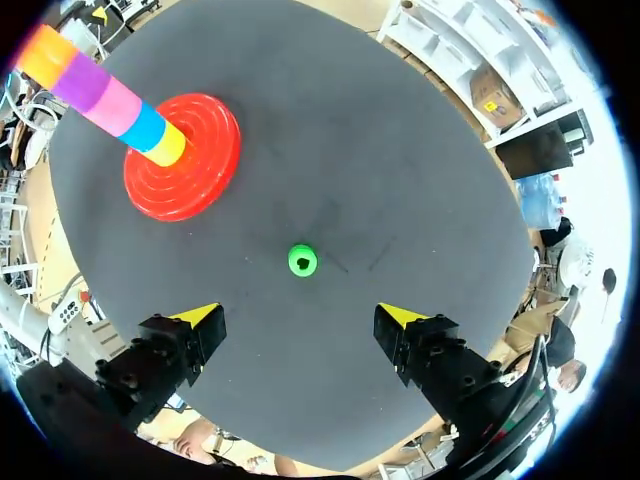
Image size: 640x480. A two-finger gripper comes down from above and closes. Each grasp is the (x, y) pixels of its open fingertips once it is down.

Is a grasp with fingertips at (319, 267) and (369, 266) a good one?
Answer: No

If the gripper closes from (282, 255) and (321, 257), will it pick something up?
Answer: Yes

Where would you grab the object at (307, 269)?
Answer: [[280, 266], [322, 250]]

